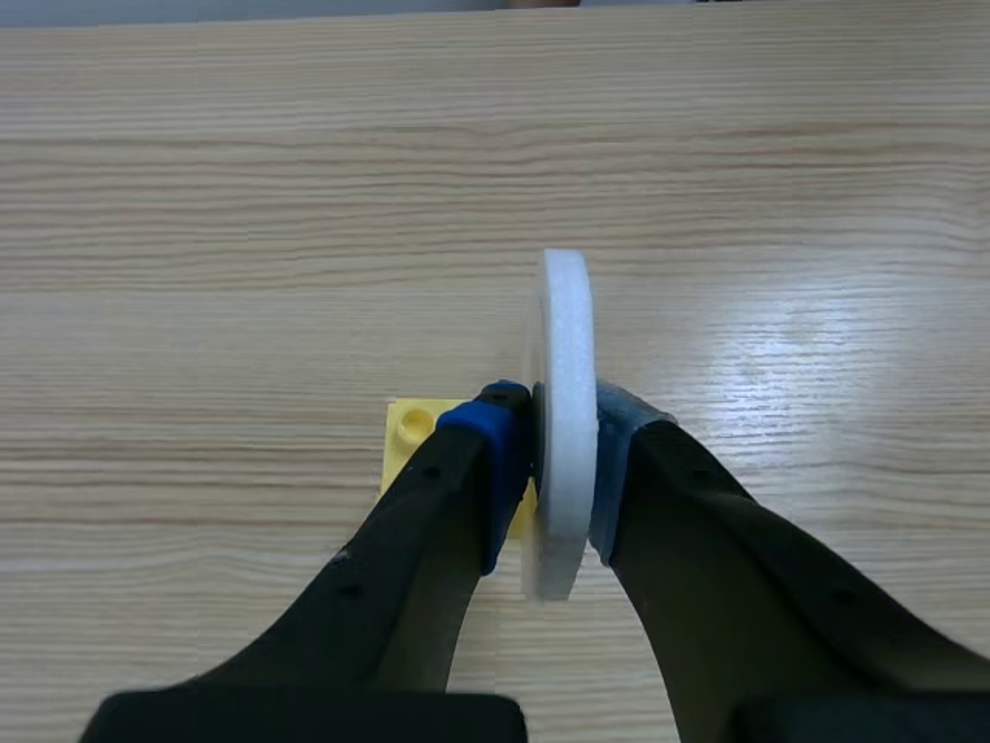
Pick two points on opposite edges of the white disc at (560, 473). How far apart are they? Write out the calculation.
Physical span ≈ 7.6 cm
Opposite edges: (557, 598), (566, 251)
Span in the image = √((566 - 557)² + (598 - 251)²) = 347 px
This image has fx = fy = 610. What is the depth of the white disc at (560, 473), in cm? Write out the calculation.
Distance = focal length · physical span / span in the image = 610 · 7.6 / 347 = 13.4 cm
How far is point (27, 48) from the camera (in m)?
0.300
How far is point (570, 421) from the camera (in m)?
0.118
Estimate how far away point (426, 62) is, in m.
0.277
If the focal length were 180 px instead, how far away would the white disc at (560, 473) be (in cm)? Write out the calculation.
Distance = focal length · physical span / span in the image = 180 · 7.6 / 347 = 3.9 cm
